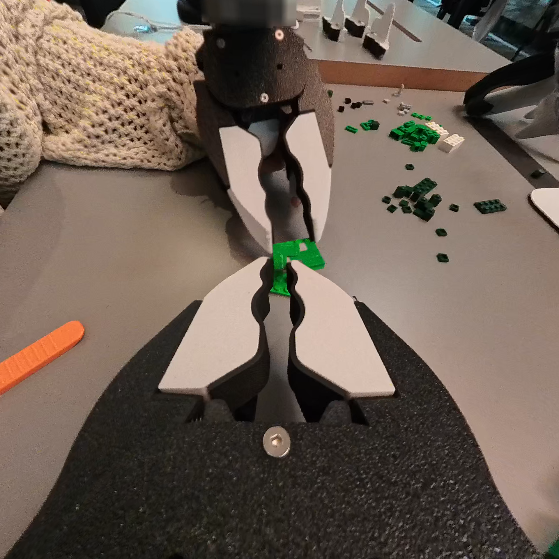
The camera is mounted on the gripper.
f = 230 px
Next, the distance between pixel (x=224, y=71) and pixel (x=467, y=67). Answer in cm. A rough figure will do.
54 cm.
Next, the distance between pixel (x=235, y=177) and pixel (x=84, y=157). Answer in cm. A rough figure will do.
18 cm.
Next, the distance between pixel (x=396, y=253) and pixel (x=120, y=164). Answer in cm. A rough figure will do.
29 cm.
